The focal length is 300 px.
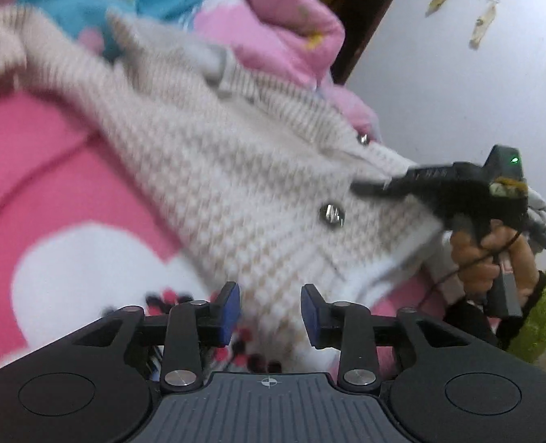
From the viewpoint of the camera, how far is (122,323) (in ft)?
0.274

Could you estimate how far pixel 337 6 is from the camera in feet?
6.928

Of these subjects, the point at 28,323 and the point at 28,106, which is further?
the point at 28,106

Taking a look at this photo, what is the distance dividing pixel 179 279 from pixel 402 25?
2181 millimetres

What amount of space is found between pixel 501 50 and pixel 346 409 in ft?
5.953

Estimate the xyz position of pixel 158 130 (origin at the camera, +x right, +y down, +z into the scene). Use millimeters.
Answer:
(-104, -83, 254)

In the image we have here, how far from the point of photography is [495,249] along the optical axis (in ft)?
0.756

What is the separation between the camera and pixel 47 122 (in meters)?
0.238

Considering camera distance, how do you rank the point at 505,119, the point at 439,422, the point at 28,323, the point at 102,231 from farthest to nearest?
the point at 505,119 → the point at 102,231 → the point at 28,323 → the point at 439,422

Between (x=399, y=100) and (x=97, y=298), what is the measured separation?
6.295 feet

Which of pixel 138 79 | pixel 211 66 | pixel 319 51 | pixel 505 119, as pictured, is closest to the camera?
pixel 138 79

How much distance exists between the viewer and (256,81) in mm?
580

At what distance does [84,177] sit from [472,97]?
170.6 centimetres

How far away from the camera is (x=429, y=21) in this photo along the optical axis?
141.5 centimetres

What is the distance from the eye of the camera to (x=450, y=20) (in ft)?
4.227

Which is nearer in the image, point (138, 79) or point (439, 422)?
point (439, 422)

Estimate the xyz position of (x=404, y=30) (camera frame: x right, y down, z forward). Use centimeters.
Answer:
(88.2, -127.7, 158.5)

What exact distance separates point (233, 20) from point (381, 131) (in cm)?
138.5

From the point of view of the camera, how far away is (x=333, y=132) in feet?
1.696

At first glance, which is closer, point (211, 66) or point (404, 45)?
point (211, 66)

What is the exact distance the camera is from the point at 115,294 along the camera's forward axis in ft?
0.483

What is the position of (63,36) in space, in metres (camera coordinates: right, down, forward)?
(-0.295, -0.262, 0.289)

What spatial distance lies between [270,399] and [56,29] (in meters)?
0.493
